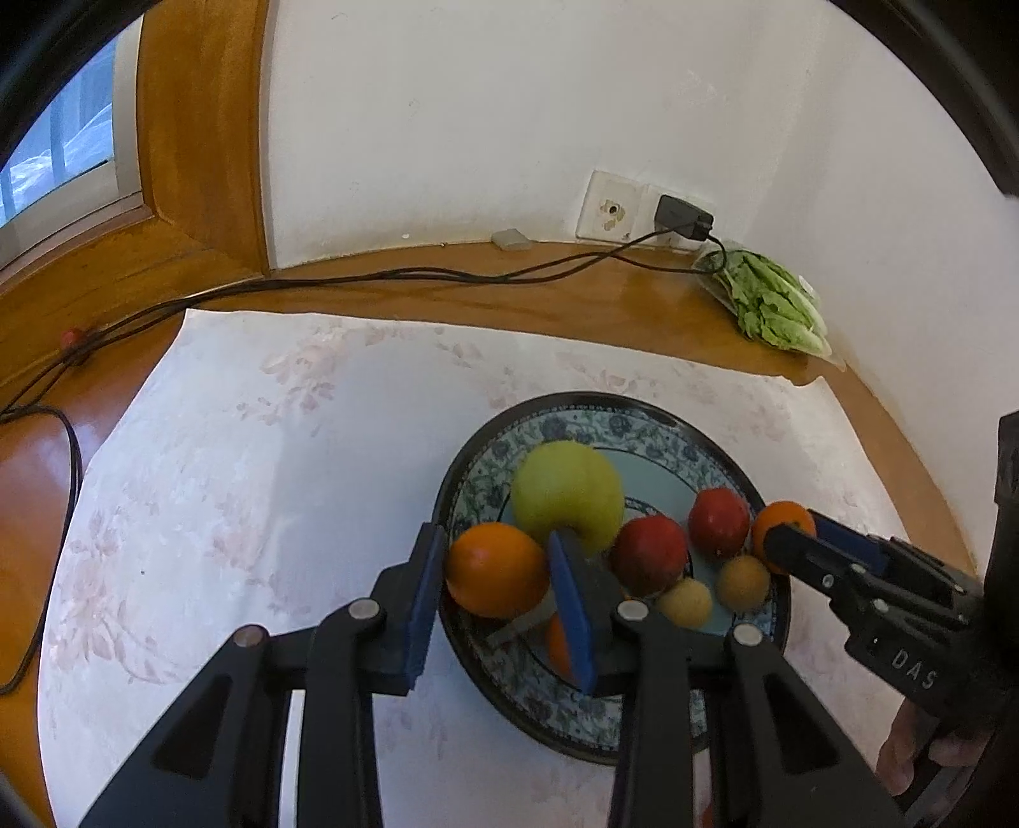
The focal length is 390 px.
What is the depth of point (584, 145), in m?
0.322
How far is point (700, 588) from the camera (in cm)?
13.0
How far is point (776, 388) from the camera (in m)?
0.294
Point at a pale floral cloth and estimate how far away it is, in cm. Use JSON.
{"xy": [277, 461], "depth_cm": 16.0}
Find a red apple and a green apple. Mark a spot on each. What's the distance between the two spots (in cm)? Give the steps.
Red apple: pixel (649, 556), depth ≈ 13.3 cm
Green apple: pixel (564, 484), depth ≈ 13.0 cm
Gap in the image plane ≈ 4.4 cm
Depth gap = 13.3 - 13.0 = 0.3 cm
Total distance = √(gap in the image plane² + depth gap²) = √(4.4² + 0.3²) = 4.4 cm
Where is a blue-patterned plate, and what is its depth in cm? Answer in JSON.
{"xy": [663, 458], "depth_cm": 19.8}
